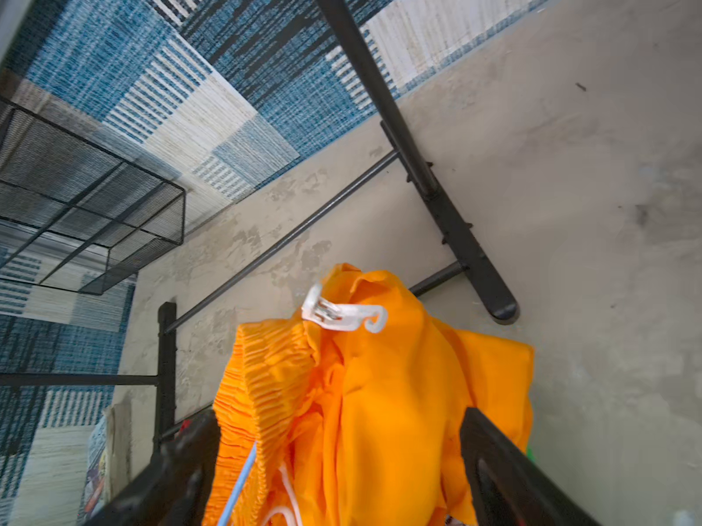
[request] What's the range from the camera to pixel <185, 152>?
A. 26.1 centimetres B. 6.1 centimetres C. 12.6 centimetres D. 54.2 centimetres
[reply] D
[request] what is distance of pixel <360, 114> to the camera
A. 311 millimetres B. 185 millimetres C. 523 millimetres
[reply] C
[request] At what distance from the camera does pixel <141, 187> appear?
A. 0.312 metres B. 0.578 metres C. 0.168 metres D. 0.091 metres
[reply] B
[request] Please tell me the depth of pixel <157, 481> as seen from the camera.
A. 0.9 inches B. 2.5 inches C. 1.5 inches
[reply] B
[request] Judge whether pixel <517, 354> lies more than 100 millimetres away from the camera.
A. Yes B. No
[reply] A
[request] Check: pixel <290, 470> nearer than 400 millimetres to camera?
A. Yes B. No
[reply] A
